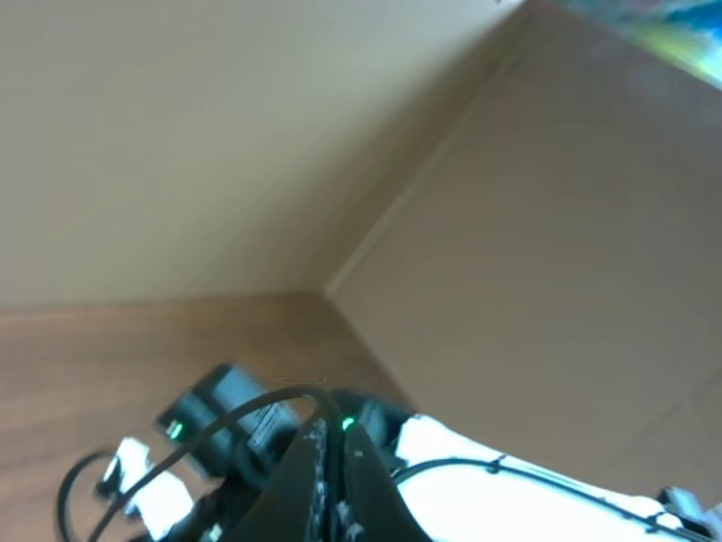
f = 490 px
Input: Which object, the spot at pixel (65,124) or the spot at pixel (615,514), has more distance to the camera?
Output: spot at pixel (65,124)
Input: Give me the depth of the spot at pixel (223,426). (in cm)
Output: 32.0
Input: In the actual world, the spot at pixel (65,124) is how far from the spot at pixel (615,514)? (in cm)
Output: 61.4
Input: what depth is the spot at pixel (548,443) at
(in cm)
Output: 92.1
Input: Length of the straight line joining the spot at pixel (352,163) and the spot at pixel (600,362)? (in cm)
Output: 56.9
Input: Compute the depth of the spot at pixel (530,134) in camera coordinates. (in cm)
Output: 93.2
